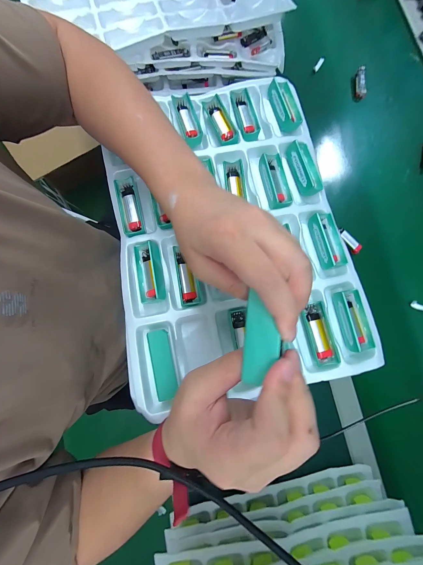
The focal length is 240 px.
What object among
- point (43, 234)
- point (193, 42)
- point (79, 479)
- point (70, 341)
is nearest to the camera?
point (43, 234)

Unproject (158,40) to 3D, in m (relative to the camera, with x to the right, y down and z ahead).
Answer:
(-0.092, -0.419, 0.396)

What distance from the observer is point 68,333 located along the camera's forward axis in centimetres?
25.2

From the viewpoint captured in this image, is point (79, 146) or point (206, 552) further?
point (79, 146)

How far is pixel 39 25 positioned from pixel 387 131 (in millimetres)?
673

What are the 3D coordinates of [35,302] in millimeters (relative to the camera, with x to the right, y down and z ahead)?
(-162, 18, 215)

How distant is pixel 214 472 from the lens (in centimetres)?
14.5

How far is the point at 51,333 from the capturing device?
23.0 centimetres

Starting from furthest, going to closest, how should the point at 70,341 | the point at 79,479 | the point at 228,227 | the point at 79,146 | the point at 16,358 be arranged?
the point at 79,146, the point at 79,479, the point at 70,341, the point at 16,358, the point at 228,227

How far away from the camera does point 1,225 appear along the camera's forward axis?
18.5cm

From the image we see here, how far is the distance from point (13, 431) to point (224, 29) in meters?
0.65

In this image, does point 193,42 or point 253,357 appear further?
point 193,42

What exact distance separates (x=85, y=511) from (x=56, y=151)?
1063 millimetres

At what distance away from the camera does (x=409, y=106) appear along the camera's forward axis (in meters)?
0.56

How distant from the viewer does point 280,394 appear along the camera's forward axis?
13.9cm

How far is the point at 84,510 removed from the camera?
0.840 feet

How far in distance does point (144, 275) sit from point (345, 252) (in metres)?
0.28

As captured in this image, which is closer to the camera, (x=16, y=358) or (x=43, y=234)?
(x=16, y=358)

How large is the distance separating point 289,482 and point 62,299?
1.368ft

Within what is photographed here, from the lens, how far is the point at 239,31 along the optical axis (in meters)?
0.43

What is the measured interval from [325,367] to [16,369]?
0.32 meters

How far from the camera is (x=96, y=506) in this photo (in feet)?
0.84

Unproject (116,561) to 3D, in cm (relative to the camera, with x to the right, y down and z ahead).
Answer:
(-55.2, 160.5, 139.3)
